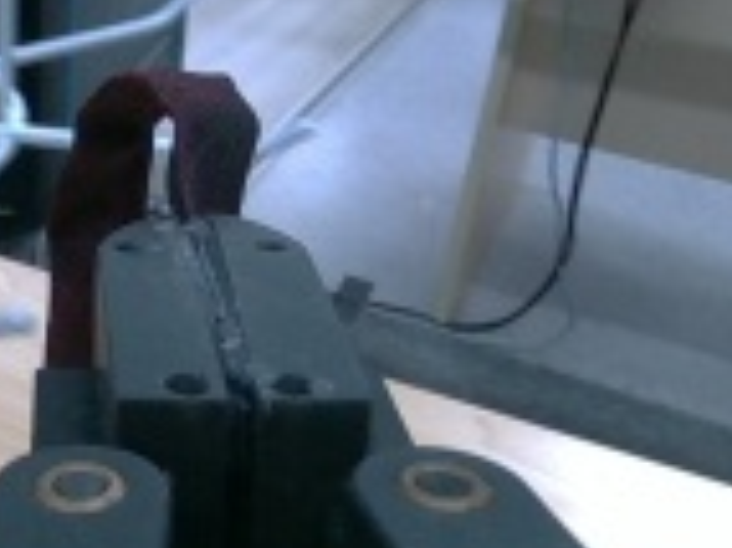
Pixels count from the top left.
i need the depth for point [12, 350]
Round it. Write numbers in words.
Forty-seven centimetres
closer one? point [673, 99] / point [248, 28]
Point [673, 99]
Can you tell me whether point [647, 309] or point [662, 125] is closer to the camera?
Point [662, 125]
